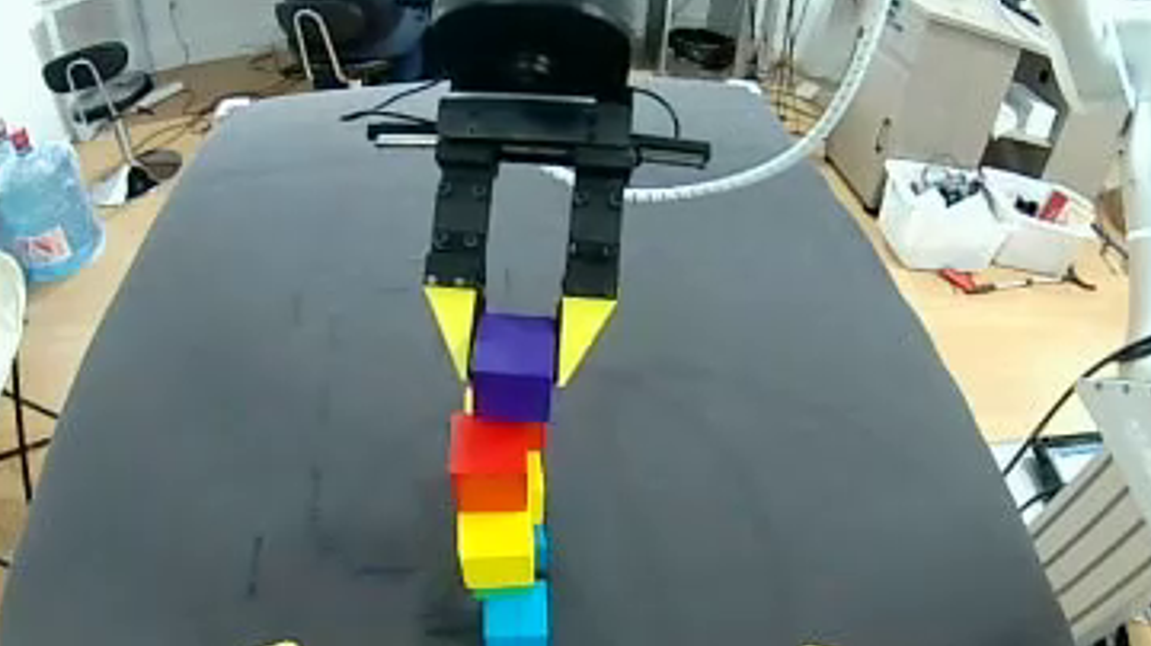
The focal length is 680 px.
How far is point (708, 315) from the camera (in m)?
0.498
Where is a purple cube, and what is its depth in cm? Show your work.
Position in the image: (509, 346)
Opposite edges: (513, 315), (513, 420)
Size in the image = 420 − 315 = 105 px
True size ≈ 4.1 cm
Depth = focal length × true size / size in the image = 680 × 4.1 / 105 = 26.6 cm
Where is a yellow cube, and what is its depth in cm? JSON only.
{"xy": [497, 542], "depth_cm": 27.4}
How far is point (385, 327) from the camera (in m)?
0.478
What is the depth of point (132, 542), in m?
0.355
